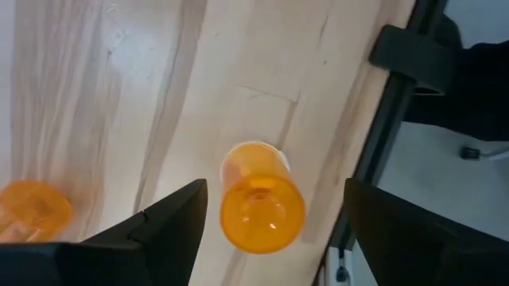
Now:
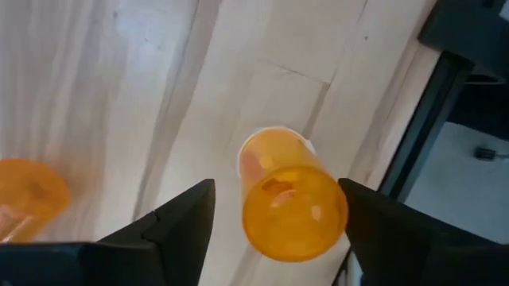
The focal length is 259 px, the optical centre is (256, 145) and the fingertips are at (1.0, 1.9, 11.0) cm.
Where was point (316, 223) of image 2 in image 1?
[281, 222]
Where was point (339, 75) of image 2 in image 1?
[303, 94]
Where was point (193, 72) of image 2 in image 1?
[179, 97]
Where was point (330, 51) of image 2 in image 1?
[295, 74]
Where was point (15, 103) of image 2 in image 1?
[24, 131]
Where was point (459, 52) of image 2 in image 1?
[403, 71]
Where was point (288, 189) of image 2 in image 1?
[260, 194]
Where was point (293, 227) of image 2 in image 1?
[262, 224]
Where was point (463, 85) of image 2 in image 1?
[411, 98]
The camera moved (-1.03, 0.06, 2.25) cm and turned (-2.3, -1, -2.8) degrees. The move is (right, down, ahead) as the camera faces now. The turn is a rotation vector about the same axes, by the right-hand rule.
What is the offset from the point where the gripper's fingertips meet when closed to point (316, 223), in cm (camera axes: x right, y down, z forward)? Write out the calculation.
Match in image 1: (281, 222)
Lens distortion: small
Corrected for the turn = (281, 222) rotated by (2.3, 1, 2.8) degrees = (282, 212)
Shift in x = 282 - 316 = -34 px
Pixels from centre = 282 - 256 = 26 px
Depth = (focal length * move right - pixels from centre * move ahead) / shift = (259 * (-1.03) - 26 * 2.25) / (-34) = (-266.77 - 58.5) / (-34) = -325.27 / (-34) = 9.6 cm
Right of the camera = (x - centre x) * depth / focal length = (316 - 256) * 9.6 / 259 = 2.2 cm
Down from the camera = (y - centre y) * depth / focal length = (223 - 145) * 9.6 / 259 = 2.9 cm
Offset = (right, down, depth) - fingertips = (2.2, 2.9, 9.6) - (1.0, 1.9, 11.0) = (1.2, 1.0, -1.4) cm
Between the fingers? yes
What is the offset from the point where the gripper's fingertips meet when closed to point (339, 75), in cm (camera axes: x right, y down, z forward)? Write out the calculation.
Match in image 1: (303, 94)
Lens distortion: small
Corrected for the turn = (303, 94) rotated by (2.3, 1, 2.8) degrees = (311, 85)
Shift in x = 311 - 339 = -28 px
Pixels from centre = 311 - 256 = 55 px
Depth = (focal length * move right - pixels from centre * move ahead) / shift = (259 * (-1.03) - 55 * 2.25) / (-28) = (-266.77 - 123.75) / (-28) = -390.52 / (-28) = 13.9 cm
Right of the camera = (x - centre x) * depth / focal length = (339 - 256) * 13.9 / 259 = 4.5 cm
Down from the camera = (y - centre y) * depth / focal length = (75 - 145) * 13.9 / 259 = -3.8 cm
Offset = (right, down, depth) - fingertips = (4.5, -3.8, 13.9) - (1.0, 1.9, 11.0) = (3.5, -5.7, 2.9) cm
Between the fingers? no
